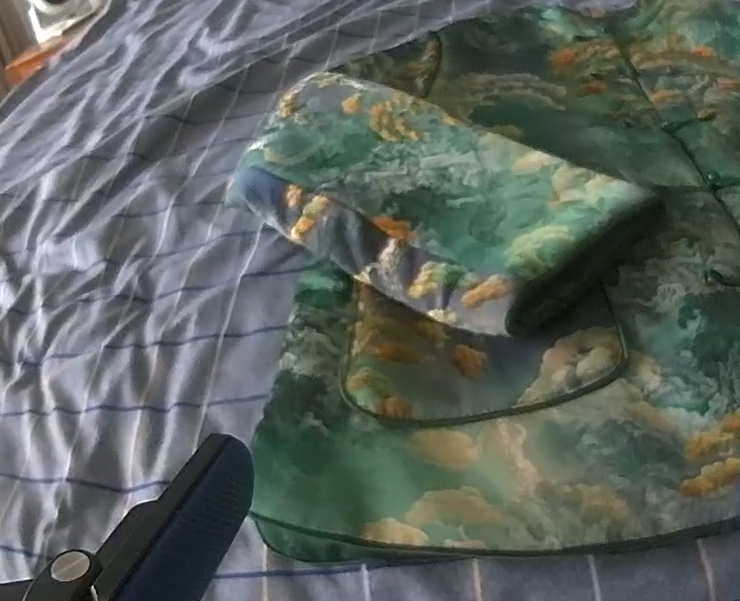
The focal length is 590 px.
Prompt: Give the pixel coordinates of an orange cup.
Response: I don't see an orange cup.

